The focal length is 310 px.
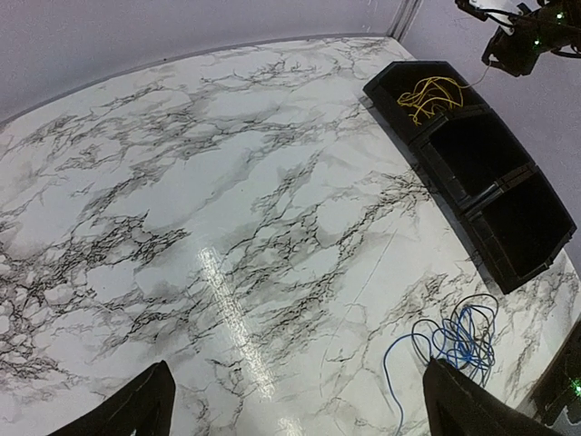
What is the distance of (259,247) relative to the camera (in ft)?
1.056

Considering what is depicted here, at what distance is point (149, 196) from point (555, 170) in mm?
675

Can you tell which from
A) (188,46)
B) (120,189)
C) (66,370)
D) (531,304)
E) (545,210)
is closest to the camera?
(66,370)

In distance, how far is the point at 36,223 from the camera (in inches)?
11.06

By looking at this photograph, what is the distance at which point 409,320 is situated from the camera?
31.2 cm

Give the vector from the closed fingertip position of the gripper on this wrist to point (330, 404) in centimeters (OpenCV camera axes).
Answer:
(3.2, 12.1, 16.7)

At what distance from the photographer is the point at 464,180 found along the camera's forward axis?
0.424 metres

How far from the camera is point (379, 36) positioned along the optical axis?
59.7 cm

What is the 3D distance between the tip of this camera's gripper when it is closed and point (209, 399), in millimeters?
203

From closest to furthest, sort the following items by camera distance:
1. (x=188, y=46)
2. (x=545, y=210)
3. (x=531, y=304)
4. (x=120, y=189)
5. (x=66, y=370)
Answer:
1. (x=66, y=370)
2. (x=120, y=189)
3. (x=531, y=304)
4. (x=545, y=210)
5. (x=188, y=46)

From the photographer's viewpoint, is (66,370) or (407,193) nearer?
(66,370)

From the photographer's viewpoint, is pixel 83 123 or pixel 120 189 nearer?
pixel 120 189

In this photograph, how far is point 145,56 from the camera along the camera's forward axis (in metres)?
0.434

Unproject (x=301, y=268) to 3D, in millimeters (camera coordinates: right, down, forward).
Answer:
(6, 46, 319)

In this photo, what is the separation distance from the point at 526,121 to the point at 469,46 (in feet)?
0.645

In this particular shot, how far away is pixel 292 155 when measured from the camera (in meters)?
0.385

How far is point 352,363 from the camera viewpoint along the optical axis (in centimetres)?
28.2

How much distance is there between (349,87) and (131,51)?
0.379 m

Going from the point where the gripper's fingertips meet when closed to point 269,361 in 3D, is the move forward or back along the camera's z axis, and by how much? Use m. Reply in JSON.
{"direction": "forward", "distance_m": 0.178}

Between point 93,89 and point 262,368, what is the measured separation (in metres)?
0.475

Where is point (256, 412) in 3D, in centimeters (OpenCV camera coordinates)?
(-3.7, 17.5, 24.6)

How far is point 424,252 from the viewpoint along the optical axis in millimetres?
355

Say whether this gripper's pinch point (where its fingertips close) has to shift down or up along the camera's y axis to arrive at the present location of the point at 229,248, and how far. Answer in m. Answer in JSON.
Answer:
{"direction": "up", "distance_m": 0.028}

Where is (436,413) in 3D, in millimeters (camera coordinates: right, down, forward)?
(46, 62, 81)

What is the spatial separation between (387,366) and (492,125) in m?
0.405

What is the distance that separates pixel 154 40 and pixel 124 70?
72 millimetres

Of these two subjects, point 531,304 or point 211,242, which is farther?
point 531,304
